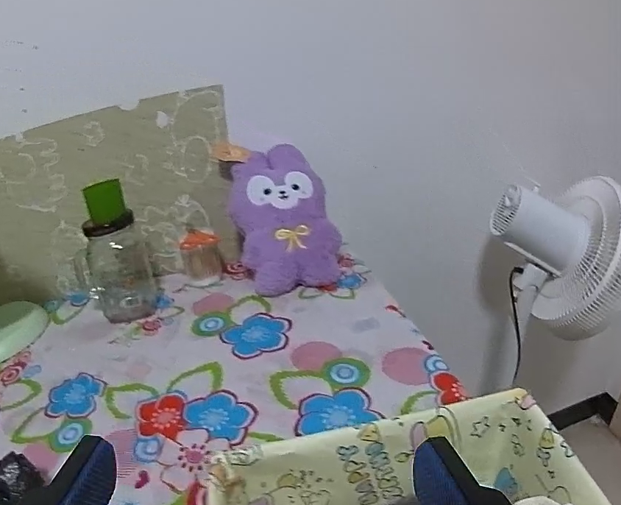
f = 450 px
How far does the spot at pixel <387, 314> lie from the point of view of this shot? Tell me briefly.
531mm, roughly.
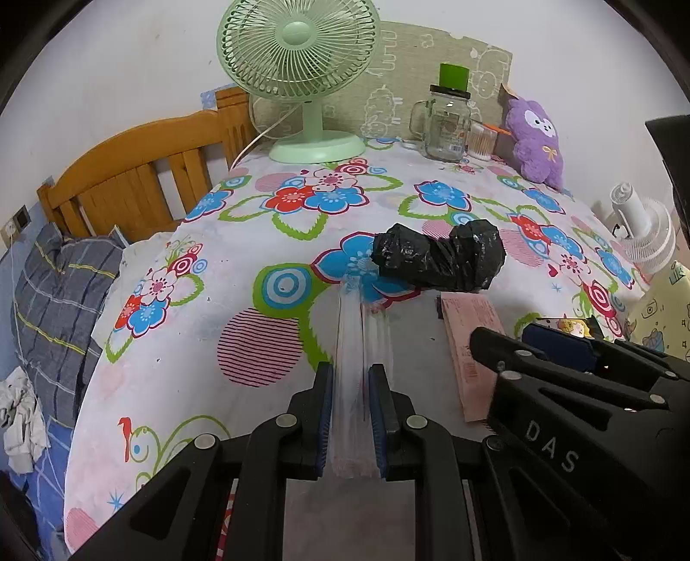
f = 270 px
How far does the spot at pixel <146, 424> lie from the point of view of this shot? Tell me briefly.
116mm, roughly.
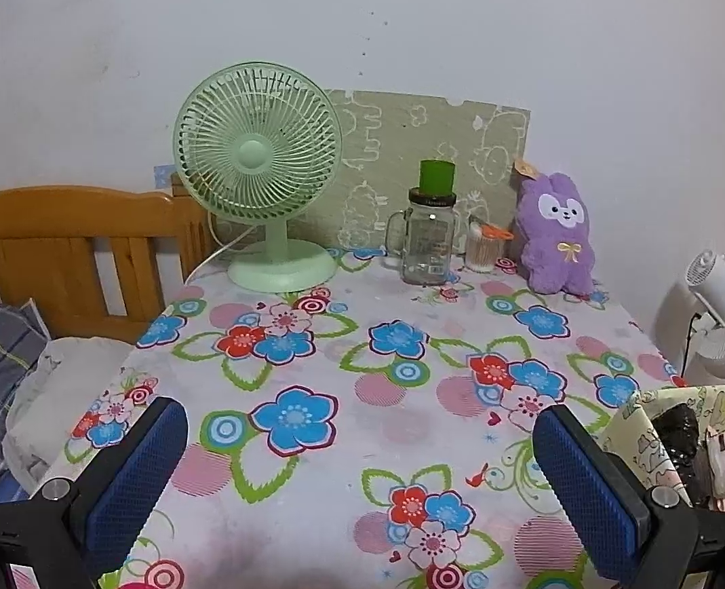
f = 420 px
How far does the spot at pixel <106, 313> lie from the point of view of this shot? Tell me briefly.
822mm, roughly.
